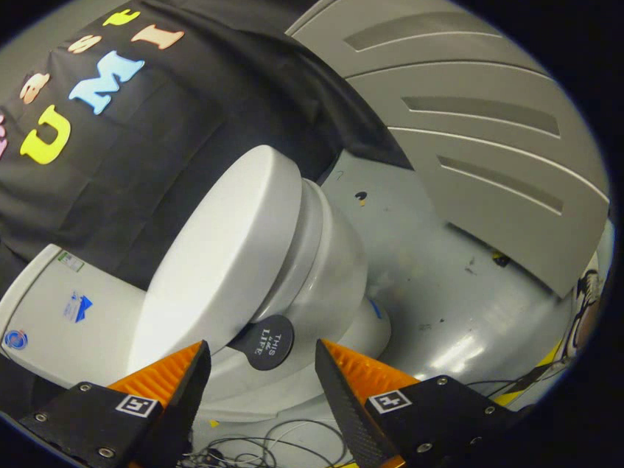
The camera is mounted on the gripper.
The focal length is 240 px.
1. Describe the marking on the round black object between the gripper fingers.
It has white lettering that includes the words THIS and LIFE.
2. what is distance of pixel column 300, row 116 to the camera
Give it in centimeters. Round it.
96
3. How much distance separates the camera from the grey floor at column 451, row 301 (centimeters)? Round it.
40
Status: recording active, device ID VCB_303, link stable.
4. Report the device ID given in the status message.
The device ID is VCB_303.
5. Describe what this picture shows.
A wide-angle view shows a gripper's two fingers in front of a white toilet on a grey floor, with a black sheet bearing colourful letters behind it and a grey panel to the right.
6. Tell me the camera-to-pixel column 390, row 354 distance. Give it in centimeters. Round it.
42
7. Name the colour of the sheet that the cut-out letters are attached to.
The sheet is black.
